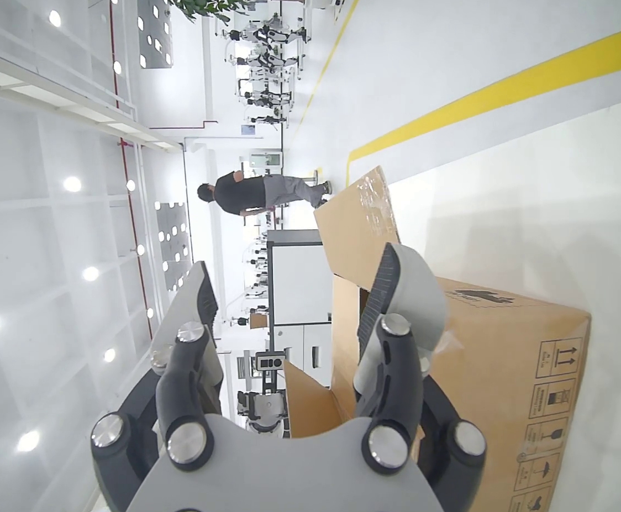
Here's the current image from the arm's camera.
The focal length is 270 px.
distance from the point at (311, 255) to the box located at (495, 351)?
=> About 83.5 cm
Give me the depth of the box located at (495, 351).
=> About 22.9 cm
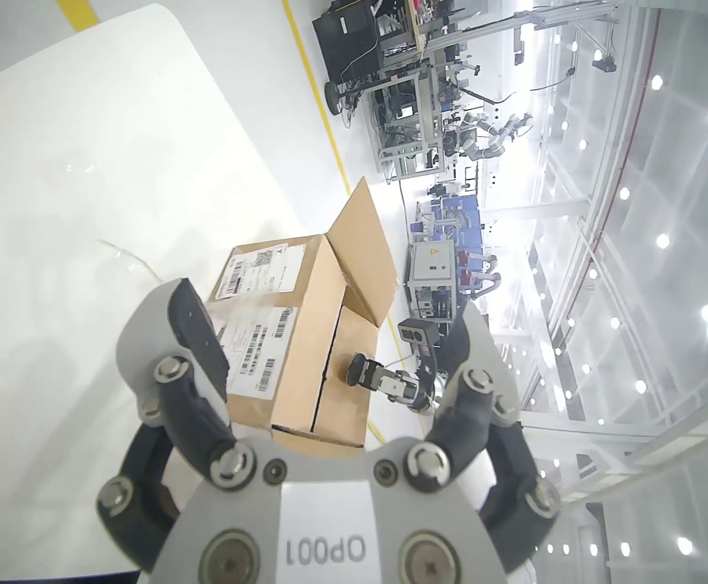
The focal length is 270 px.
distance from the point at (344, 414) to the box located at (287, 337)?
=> About 24.5 cm
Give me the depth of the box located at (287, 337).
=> About 28.1 cm
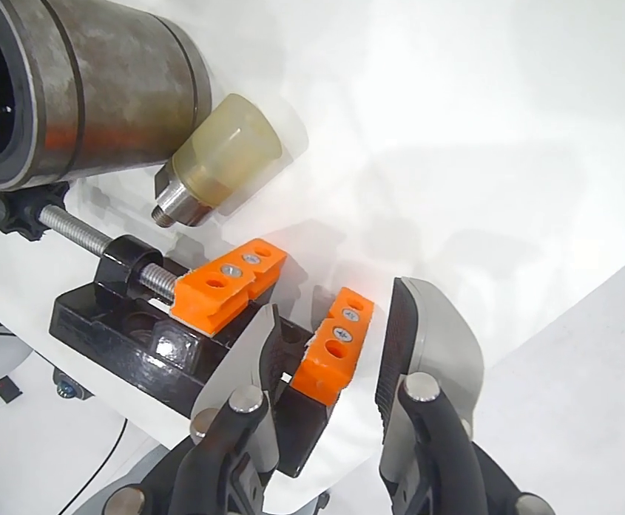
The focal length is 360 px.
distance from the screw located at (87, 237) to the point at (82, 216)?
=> About 5.6 cm
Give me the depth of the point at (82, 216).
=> About 18.9 cm
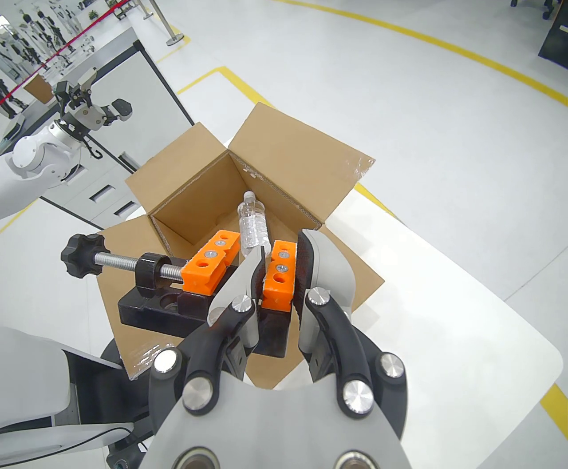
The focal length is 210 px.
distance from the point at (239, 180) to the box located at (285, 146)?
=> About 19.4 cm
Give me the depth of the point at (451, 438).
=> About 29.9 cm
